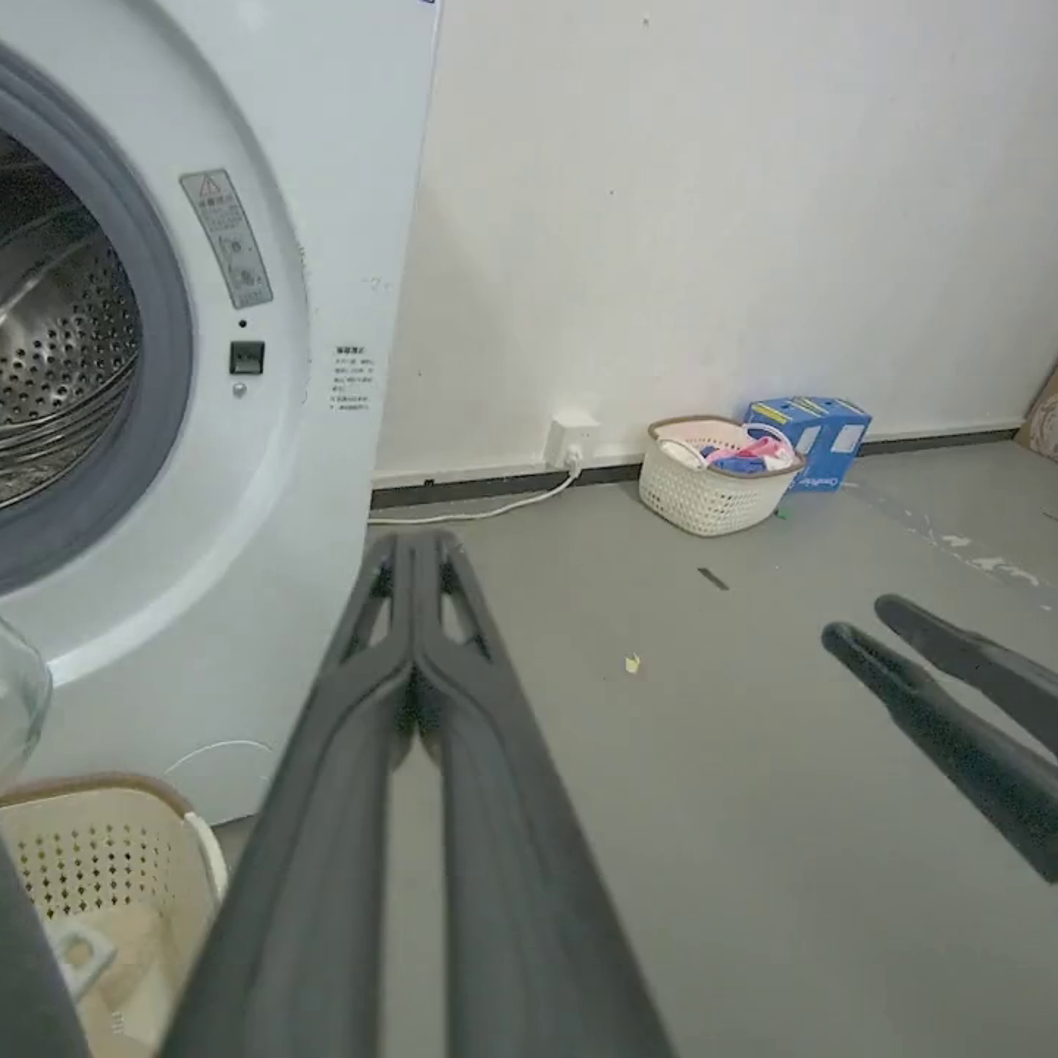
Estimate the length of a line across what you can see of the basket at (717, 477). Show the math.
Physical size: about 28.5 cm
Endpoints: (643, 465), (786, 489)
Apparent size = sqrt((786 - 643)^2 + (489 - 465)^2) = 145 px
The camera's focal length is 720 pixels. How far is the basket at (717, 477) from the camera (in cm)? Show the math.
Depth = focal length * physical size / apparent size = 720 * 28.5 / 145 = 141.5 cm
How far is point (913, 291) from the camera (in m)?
1.637
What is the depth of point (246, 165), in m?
0.399
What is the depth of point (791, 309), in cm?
147.9
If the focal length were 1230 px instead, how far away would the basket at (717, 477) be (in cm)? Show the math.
Depth = focal length * physical size / apparent size = 1230 * 28.5 / 145 = 241.8 cm
